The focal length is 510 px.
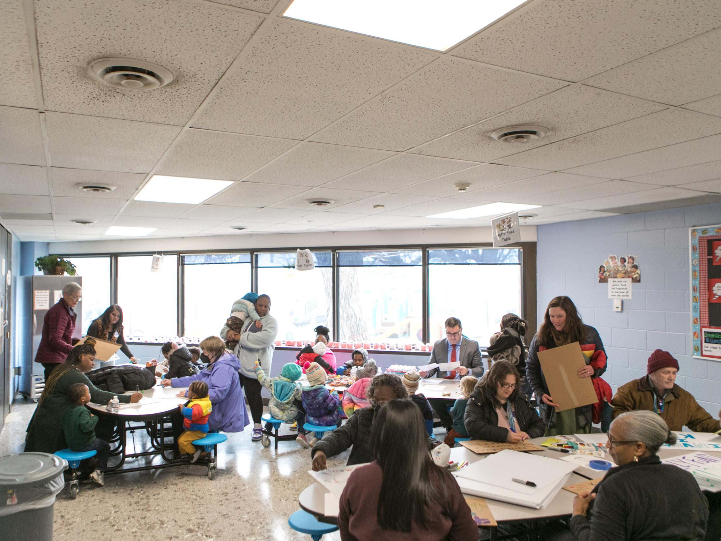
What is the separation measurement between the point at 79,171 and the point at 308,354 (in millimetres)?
3601

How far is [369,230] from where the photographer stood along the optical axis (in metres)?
7.36

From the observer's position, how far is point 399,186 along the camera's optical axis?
3924mm

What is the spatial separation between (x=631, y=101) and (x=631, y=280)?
3.93 metres

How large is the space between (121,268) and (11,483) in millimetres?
6867

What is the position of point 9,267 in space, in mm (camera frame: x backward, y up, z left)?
(-6525, 34, 4641)

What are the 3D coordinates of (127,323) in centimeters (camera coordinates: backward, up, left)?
(-887, -94, 415)

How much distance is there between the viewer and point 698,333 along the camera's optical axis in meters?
4.89

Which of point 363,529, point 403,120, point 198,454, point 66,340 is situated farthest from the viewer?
point 66,340

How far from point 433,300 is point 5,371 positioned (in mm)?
5436

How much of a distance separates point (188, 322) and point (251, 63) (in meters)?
7.48

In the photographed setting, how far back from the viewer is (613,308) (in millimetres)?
5709

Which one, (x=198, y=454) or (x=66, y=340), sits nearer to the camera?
(x=198, y=454)

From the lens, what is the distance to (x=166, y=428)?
526 centimetres

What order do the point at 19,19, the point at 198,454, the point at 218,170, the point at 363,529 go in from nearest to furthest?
the point at 19,19, the point at 363,529, the point at 218,170, the point at 198,454

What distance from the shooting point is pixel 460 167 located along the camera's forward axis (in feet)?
10.8

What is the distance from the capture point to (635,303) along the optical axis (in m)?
5.47

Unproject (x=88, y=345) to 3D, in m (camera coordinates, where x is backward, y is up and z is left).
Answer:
(-4.07, -0.62, 2.23)

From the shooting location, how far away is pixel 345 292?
766cm

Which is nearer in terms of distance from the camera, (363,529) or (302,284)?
(363,529)

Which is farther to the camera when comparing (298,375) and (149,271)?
(149,271)

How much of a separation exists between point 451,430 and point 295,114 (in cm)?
305

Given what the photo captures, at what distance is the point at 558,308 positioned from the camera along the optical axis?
11.6 feet
